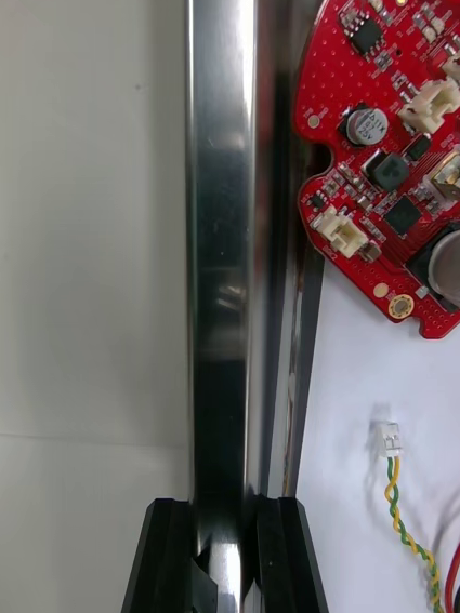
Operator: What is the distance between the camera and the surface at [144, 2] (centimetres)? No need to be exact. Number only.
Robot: 9
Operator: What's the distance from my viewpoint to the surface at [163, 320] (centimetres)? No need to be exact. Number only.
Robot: 11
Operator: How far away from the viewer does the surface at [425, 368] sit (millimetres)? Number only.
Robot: 109
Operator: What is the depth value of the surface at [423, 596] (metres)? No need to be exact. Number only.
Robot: 0.13
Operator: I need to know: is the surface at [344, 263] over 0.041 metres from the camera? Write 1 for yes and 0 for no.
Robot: 1
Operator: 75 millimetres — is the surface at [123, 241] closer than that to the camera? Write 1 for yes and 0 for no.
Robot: 0
